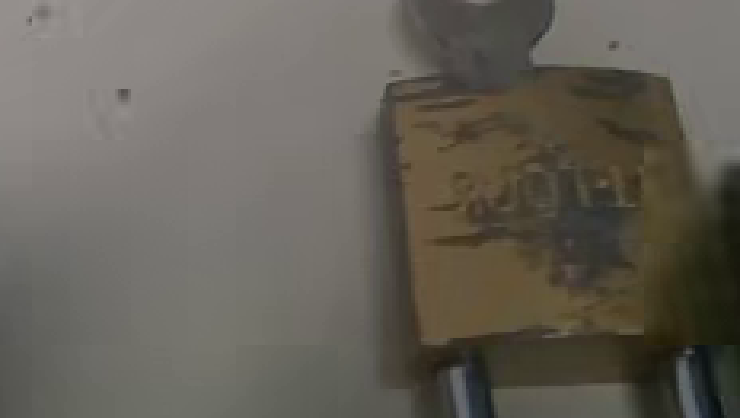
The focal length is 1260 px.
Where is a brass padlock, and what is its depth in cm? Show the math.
Position in the image: (537, 177)
Edges: (414, 299), (691, 255)
Apparent span = sqrt((691 - 414)**2 + (299 - 255)**2) = 280 px
Real span ~ 2.2 cm
Distance from the camera = focal length * real span / apparent span = 1260 * 2.2 / 280 = 9.9 cm
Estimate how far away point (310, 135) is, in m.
0.110
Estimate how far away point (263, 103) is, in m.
0.111
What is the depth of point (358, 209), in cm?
10.6
